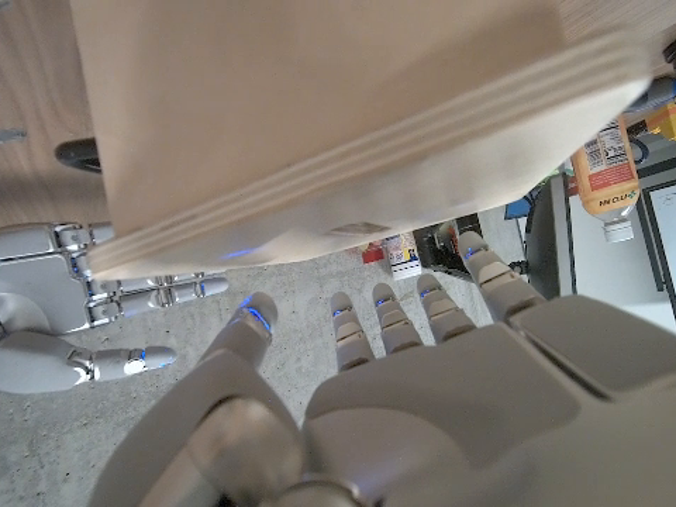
farther of the spot at (137, 224) and the spot at (54, 351): spot at (54, 351)
distance from camera to the spot at (26, 38) (cm): 15.7
distant one of the spot at (652, 158), the spot at (7, 373): spot at (652, 158)
further back: the spot at (630, 173) or the spot at (49, 193): spot at (630, 173)
Distance (the spot at (54, 351), the spot at (7, 373)) (cm): 3.7
